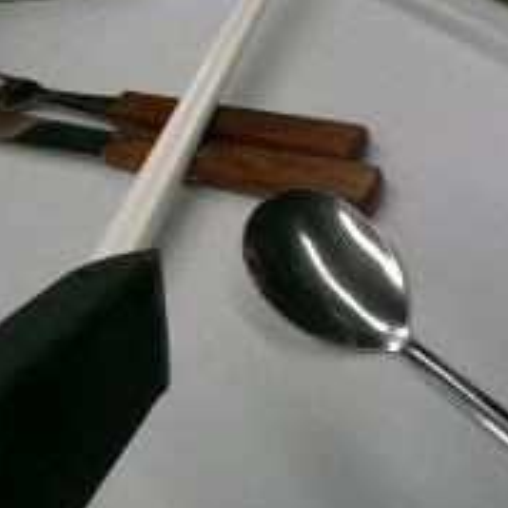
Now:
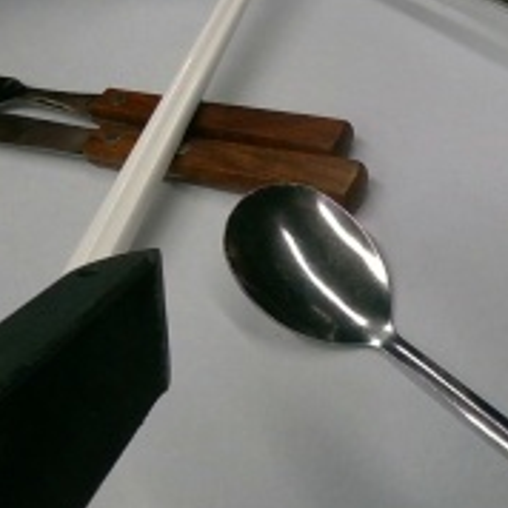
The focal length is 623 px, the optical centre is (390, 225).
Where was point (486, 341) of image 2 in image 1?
[502, 346]
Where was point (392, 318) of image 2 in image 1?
[409, 323]
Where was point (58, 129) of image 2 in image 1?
[77, 132]
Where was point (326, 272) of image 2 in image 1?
[344, 277]
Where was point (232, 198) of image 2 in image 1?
[250, 201]
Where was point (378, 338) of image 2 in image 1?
[395, 343]
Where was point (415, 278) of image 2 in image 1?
[431, 283]
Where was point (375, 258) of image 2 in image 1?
[392, 263]
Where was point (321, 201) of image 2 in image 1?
[339, 206]
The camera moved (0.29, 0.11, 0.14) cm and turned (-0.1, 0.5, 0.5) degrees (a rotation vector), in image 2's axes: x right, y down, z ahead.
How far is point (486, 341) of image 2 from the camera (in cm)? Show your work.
Same point in image 1: (502, 346)
Lens distortion: small
With the camera's turn undone = (502, 346) rotated by (0.1, -0.5, -0.5) degrees = (497, 344)
Shift in x = 497 − 486 = 11 px
Pixels from centre = 497 − 390 = 107 px
Depth = (focal length × move right − pixels from centre × move ahead) / shift = (623 × 0.29 − 107 × 0.14) / 11 = (180.67 − 14.98) / 11 = 165.69 / 11 = 15.1 cm
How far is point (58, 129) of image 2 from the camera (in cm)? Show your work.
Same point in image 1: (77, 132)
Lens distortion: small
With the camera's turn undone = (77, 132) rotated by (0.1, -0.5, -0.5) degrees = (69, 133)
Shift in x = 69 − 58 = 11 px
Pixels from centre = 69 − 390 = -321 px
Depth = (focal length × move right − pixels from centre × move ahead) / shift = (623 × 0.29 − (-321) × 0.14) / 11 = (180.67 − (-44.94)) / 11 = 225.61 / 11 = 20.5 cm
